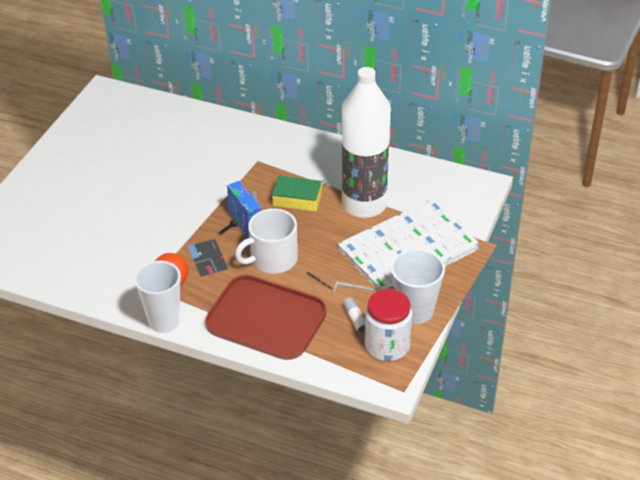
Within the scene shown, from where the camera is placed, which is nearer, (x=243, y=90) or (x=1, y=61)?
(x=243, y=90)

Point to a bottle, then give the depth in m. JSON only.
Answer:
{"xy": [365, 147], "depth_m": 2.226}

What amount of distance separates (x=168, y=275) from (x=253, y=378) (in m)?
1.09

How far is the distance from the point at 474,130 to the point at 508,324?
37.01 inches

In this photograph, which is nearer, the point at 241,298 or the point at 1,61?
the point at 241,298

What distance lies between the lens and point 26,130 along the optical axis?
154.05 inches

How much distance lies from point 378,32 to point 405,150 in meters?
0.29

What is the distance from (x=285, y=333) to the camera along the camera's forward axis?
2135mm

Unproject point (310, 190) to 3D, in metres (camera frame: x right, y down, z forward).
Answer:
(-0.018, -0.096, 2.357)

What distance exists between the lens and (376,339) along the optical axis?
2055mm

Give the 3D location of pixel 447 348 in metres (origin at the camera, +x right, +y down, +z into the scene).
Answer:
(0.311, 0.264, 2.976)

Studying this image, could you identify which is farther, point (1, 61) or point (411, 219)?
point (1, 61)

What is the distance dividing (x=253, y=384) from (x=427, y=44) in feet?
3.75

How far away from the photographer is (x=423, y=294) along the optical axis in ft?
6.83

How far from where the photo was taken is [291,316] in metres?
2.16

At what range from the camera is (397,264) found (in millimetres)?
2124

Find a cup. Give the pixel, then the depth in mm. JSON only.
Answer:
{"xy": [420, 275], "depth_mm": 2160}

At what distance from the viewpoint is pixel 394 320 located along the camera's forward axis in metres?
2.02

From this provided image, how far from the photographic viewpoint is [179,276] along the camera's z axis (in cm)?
208.5
